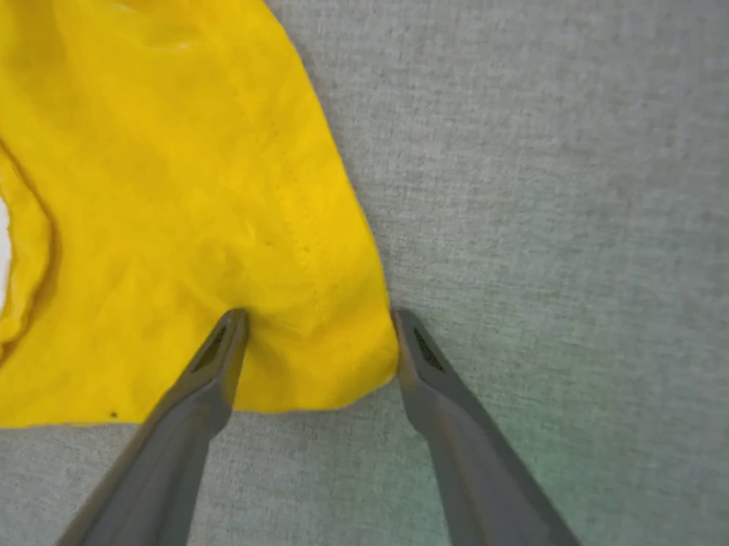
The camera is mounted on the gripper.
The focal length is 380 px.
Does point [329, 87] fall at a range of less than 5 centimeters from the camera? no
Estimate the distance from the camera to point [699, 107]. Round it. 9 centimeters
Where along the depth axis is point [446, 111], counting from the camera? Round it. 9 centimeters
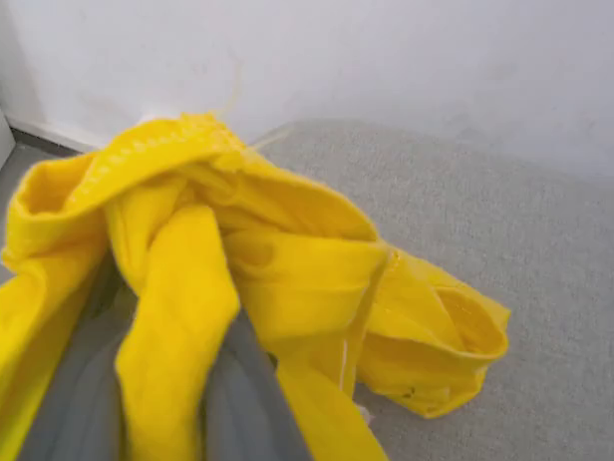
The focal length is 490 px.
Does point [206, 76] fall at a range of less than 20 centimeters from the camera? no
Estimate the distance from the camera to point [415, 181]. Round it. 37 centimeters
Where along the depth axis is point [564, 10], counting from the camera? Round it. 41 centimeters
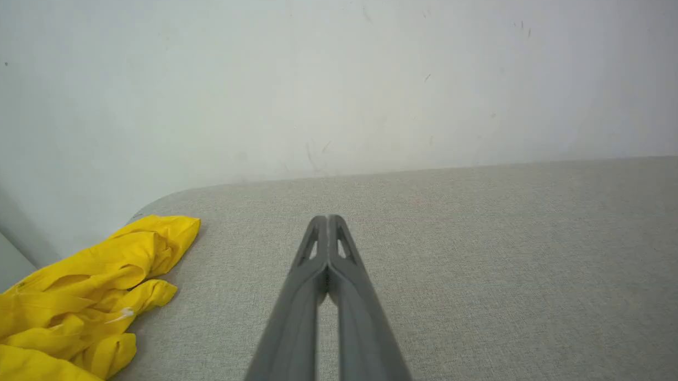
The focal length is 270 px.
Does point [468, 241] fall at a range of less than 40 centimeters from the camera? yes
Estimate the distance from the camera to point [402, 135]. Round it. 58 centimeters
Where along the depth axis is point [247, 286], counting from the camera? Round it. 27 centimeters
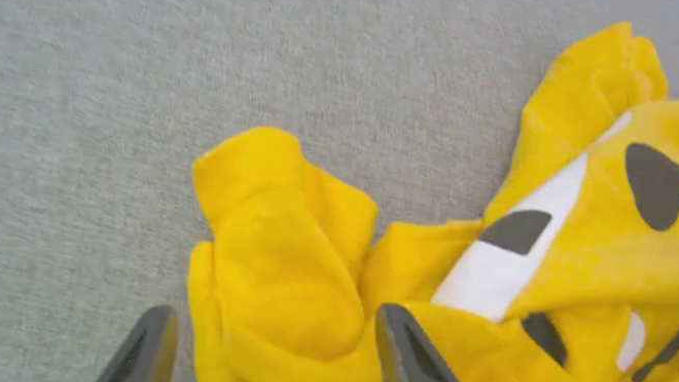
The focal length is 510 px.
Does point [193, 276] fall at a range of less than 20 centimeters from the camera? yes
Estimate the distance from the camera to point [2, 96]. Round it. 15 centimeters
Where along the depth axis is point [78, 11], counting from the camera? Round it. 18 centimeters
